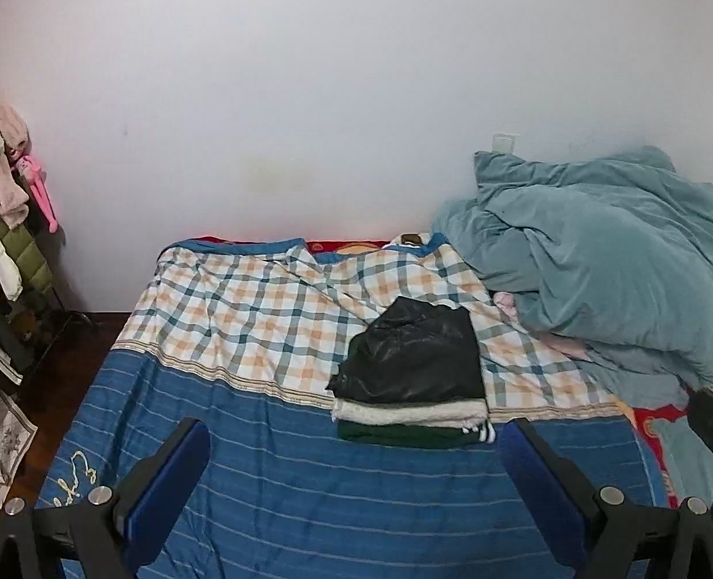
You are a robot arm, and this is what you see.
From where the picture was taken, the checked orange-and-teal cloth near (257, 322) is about 1.007 metres away.
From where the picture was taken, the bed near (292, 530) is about 0.535 metres away.
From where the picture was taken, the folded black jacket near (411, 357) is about 0.785 metres away.
